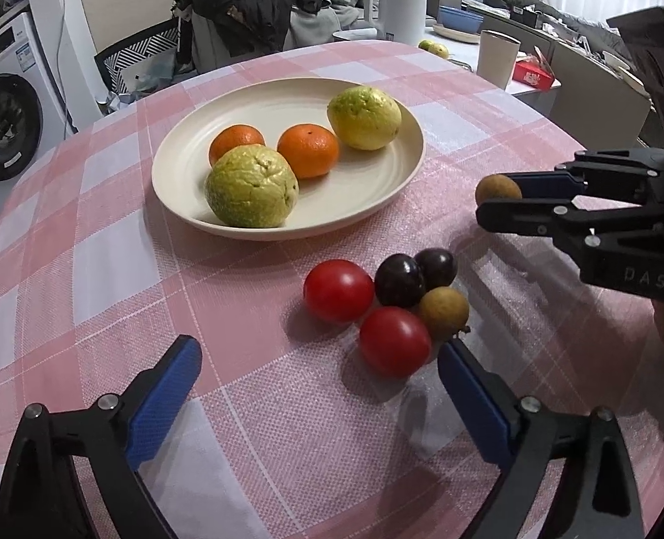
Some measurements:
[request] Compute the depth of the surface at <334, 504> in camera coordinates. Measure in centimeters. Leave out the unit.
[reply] 11.4
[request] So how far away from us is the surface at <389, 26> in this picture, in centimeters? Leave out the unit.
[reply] 74.6
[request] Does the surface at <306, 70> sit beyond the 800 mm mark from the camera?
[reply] No
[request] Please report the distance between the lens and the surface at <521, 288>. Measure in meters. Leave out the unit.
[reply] 0.178
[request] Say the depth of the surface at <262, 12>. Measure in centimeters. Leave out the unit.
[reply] 83.7
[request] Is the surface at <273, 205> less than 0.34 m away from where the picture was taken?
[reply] Yes
